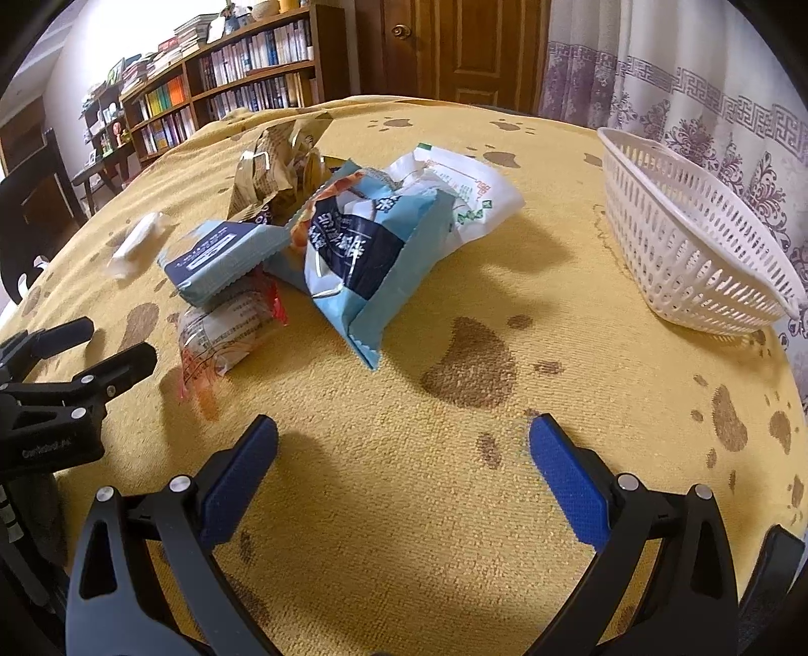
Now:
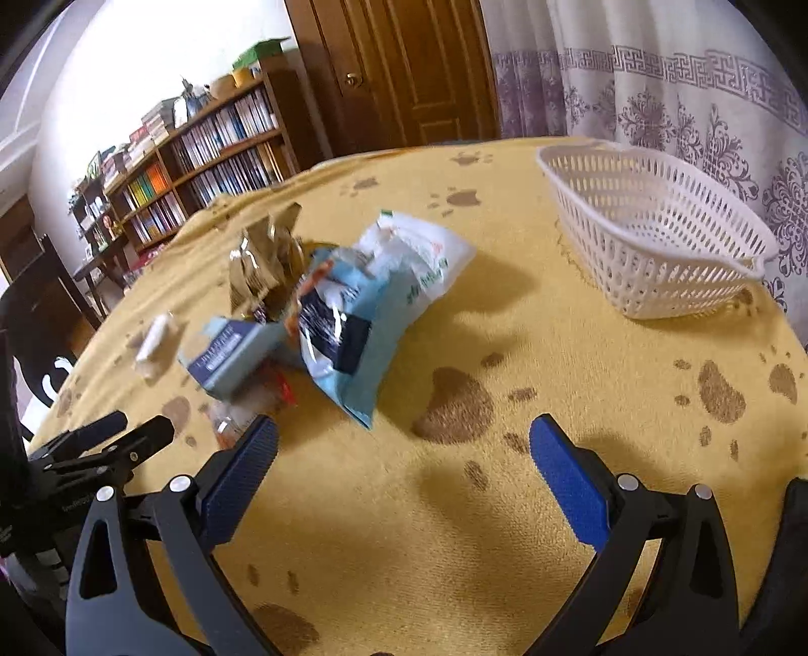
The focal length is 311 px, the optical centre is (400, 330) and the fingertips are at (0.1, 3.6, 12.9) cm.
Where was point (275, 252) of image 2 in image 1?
[293, 160]
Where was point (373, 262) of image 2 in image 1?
[404, 188]
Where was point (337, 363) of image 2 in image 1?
[350, 280]
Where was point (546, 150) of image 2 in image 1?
[608, 130]
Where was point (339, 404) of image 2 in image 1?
[342, 332]
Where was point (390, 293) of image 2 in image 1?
[432, 214]
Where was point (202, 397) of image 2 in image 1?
[174, 305]
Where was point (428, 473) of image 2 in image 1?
[433, 437]
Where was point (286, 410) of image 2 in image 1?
[272, 328]
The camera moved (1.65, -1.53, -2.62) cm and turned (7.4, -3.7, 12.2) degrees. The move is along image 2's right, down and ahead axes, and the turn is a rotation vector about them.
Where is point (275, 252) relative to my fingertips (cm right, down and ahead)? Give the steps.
Same point in image 1: (293, 160)
Lens distortion: too large to triangulate
Estimated depth ≈ 22.3 cm
Right of the camera ≈ -9.7 cm
Down from the camera ≈ -6.1 cm
From the fingertips = (right, down, depth) − fingertips = (-9.7, -6.1, 22.3) − (0.1, 3.6, 12.9) = (-9.8, -9.7, 9.4) cm
Between the fingers? no
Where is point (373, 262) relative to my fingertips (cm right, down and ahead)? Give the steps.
Same point in image 1: (404, 188)
Lens distortion: too large to triangulate
Estimated depth ≈ 20.2 cm
Right of the camera = (x − centre x) × depth / focal length = (373 − 400) × 20.2 / 311 = -1.8 cm
Down from the camera = (y − centre y) × depth / focal length = (262 − 330) × 20.2 / 311 = -4.4 cm
From the fingertips = (right, down, depth) − fingertips = (-1.8, -4.4, 20.2) − (0.1, 3.6, 12.9) = (-1.9, -8.0, 7.3) cm
Between the fingers? no
